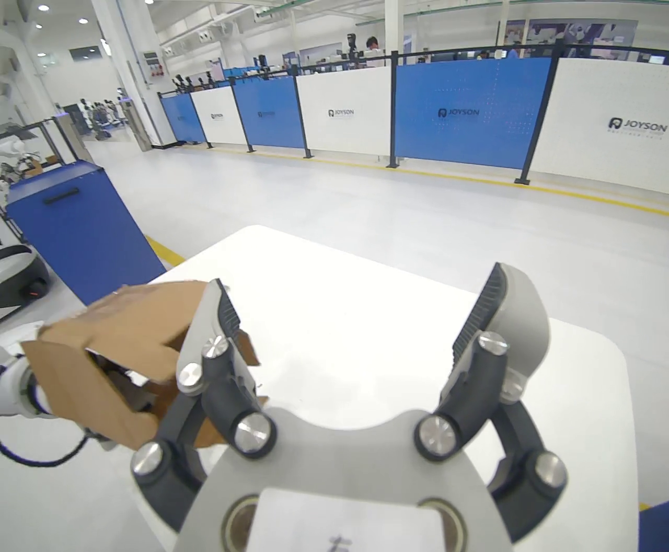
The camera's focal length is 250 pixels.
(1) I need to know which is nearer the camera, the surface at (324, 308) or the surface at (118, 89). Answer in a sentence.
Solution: It's the surface at (324, 308).
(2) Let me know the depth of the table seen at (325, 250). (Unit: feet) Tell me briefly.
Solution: 2.4 feet or so.
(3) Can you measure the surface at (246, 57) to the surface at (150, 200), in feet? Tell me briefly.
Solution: Roughly 13.3 feet.
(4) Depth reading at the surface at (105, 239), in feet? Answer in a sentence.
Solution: The depth is 3.8 feet.
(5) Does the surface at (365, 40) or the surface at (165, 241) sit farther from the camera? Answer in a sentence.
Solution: It's the surface at (365, 40).
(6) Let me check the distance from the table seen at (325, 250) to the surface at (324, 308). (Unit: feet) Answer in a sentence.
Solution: My estimate is 0.7 feet.
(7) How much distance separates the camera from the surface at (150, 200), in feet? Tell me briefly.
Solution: 10.5 feet from the camera.
